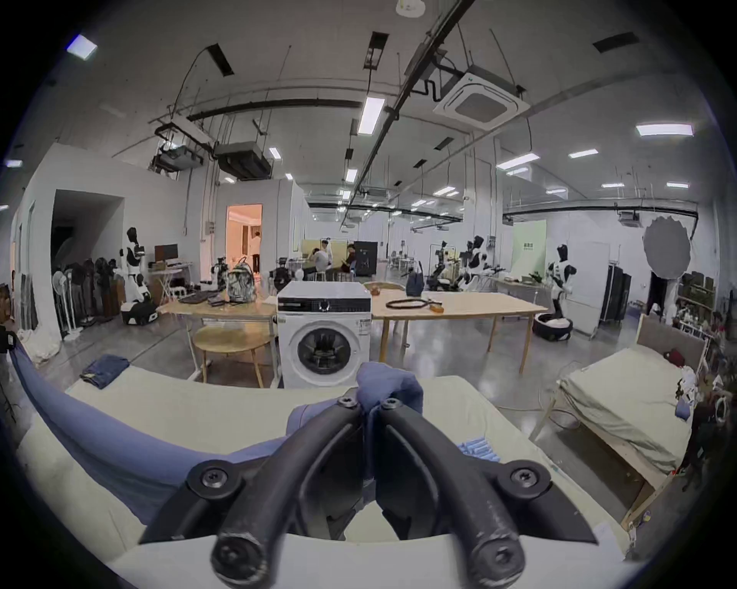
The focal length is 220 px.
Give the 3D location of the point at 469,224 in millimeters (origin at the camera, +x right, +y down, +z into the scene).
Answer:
(3053, -2133, 5932)

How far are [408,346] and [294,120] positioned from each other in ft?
20.29

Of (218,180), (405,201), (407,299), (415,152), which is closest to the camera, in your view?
(407,299)

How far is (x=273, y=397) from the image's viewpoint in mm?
757

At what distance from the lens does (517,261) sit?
4197 mm

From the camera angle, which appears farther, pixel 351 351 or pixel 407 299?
pixel 407 299

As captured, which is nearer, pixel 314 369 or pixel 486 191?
pixel 314 369

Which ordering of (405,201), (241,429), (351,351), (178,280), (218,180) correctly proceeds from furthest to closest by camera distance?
(405,201) → (218,180) → (178,280) → (351,351) → (241,429)

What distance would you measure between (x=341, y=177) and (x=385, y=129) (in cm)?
380.5

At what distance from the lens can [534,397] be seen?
152.8 centimetres

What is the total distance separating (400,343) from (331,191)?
639.2 cm

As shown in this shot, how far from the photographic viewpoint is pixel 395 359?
2.37 metres

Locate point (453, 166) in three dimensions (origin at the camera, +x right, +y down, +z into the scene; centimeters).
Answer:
(284.7, -432.6, 618.3)

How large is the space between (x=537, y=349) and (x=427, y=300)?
2194 millimetres

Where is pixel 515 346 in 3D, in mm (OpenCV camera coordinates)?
(2095, 745, 2610)

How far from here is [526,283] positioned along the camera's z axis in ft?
12.26

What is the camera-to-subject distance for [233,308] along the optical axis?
1.32 meters

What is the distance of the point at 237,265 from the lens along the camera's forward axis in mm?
1455

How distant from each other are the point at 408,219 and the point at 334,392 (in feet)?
24.17

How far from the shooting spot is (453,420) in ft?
2.21

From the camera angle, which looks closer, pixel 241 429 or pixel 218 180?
pixel 241 429

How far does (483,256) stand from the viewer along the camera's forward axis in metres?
3.74

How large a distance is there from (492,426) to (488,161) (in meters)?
7.21
